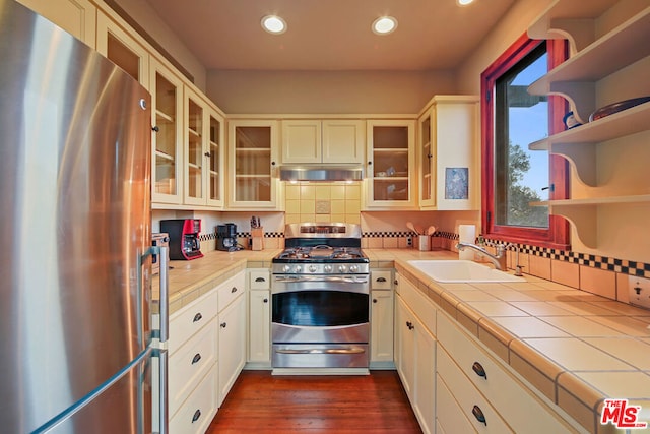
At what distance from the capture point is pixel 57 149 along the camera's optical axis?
1.97 ft

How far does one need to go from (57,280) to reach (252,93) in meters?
2.51

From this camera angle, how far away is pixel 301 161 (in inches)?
97.6

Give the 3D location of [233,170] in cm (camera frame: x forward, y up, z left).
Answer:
(250, 42, 83)

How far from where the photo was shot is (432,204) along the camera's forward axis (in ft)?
7.42

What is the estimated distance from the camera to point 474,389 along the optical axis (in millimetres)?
975

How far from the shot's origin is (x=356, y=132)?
249cm

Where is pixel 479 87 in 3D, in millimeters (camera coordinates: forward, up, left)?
(2188, 1012, -1215)

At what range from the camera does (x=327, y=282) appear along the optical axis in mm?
2111

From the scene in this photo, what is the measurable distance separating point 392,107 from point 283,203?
1.41m

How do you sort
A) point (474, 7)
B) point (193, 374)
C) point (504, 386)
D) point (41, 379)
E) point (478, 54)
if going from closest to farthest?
point (41, 379)
point (504, 386)
point (193, 374)
point (474, 7)
point (478, 54)

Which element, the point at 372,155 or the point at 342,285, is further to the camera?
the point at 372,155

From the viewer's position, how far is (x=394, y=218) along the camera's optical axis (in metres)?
2.79

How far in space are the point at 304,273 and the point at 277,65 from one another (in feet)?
6.33

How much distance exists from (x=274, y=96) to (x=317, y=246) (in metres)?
1.52

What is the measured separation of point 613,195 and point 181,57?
111 inches

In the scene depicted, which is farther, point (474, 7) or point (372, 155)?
point (372, 155)

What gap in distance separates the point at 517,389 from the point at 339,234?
204cm

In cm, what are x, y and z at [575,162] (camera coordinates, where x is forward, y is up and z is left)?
(117, 23, -105)

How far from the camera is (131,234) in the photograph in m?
0.80

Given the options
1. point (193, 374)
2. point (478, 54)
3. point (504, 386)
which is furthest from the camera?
point (478, 54)

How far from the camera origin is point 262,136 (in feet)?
8.35

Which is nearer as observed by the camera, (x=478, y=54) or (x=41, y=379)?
(x=41, y=379)
